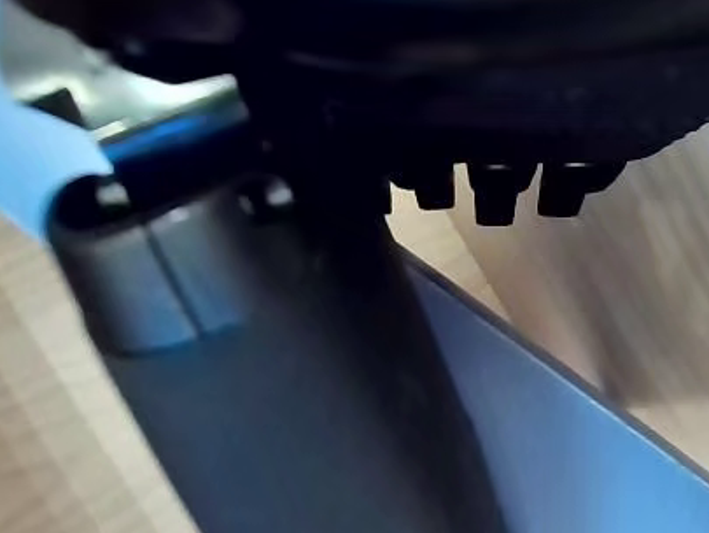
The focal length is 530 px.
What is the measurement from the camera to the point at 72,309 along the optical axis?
0.34m

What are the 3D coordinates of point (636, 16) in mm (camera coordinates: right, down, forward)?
(25, -23, 45)

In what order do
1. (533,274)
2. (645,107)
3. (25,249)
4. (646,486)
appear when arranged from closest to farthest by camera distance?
1. (645,107)
2. (646,486)
3. (533,274)
4. (25,249)

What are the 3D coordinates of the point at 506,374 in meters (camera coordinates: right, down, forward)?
(0.030, 0.021, 0.100)

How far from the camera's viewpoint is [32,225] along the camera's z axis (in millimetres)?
110

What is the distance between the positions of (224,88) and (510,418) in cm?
7.8

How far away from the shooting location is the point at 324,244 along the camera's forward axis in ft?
0.21

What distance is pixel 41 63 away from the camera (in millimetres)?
65

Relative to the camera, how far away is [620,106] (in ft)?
0.19

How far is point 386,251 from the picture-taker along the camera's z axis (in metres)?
0.07

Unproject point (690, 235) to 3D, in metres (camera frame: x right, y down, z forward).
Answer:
(0.130, -0.013, 0.187)

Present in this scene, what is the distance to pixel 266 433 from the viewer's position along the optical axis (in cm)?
7.2

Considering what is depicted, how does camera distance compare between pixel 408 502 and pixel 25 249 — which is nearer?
pixel 408 502

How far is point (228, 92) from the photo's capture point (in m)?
0.06

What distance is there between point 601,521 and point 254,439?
7.7 cm

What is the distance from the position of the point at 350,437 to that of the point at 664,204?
0.17 meters

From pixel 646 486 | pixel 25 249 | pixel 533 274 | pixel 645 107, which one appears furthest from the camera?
pixel 25 249

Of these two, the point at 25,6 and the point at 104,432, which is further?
the point at 104,432

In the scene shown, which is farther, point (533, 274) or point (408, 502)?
point (533, 274)

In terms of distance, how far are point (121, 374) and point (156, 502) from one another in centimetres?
28.7

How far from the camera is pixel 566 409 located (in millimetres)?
99

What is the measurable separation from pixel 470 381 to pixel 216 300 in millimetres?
56

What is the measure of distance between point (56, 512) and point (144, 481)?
0.157 feet
